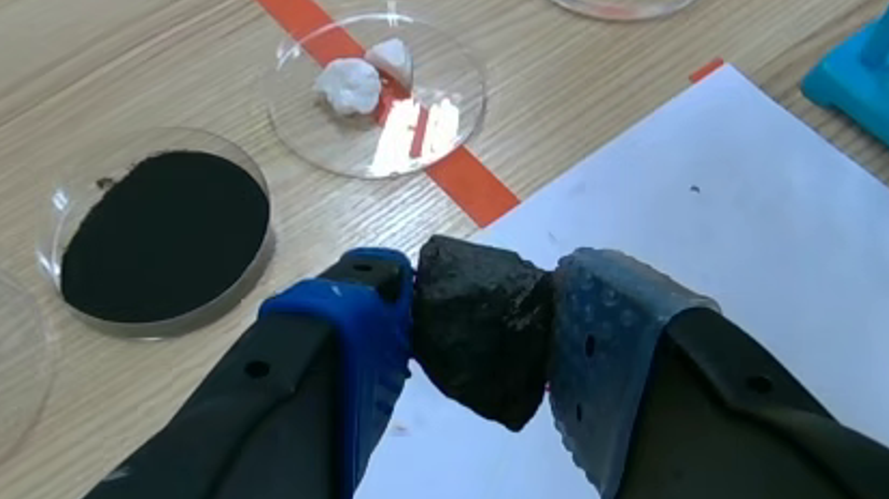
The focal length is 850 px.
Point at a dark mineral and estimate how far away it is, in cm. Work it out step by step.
Location: (481, 308)
Opposite edges: (472, 409), (490, 249)
Apparent span = √((490 − 472)² + (409 − 249)²) = 161 px
Real span ≈ 2.9 cm
Distance = focal length × real span / apparent span = 850 × 2.9 / 161 = 15.3 cm
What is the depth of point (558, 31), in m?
0.368
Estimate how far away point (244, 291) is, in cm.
31.0
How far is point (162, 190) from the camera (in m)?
0.331
